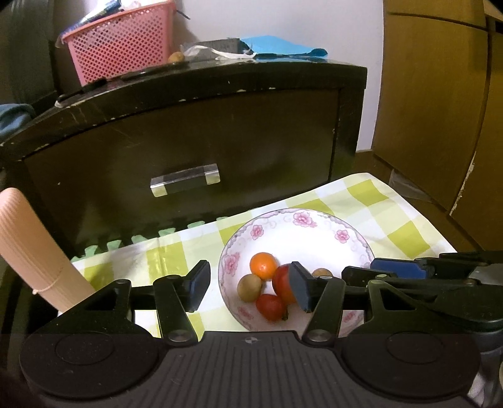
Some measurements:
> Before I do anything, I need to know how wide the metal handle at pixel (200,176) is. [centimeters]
~2.5cm
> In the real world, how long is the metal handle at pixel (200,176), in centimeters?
~9.0cm
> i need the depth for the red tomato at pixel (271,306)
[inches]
~8.9in
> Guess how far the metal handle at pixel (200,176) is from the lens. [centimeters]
~29.2cm
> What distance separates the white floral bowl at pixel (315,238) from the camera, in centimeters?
~30.9cm
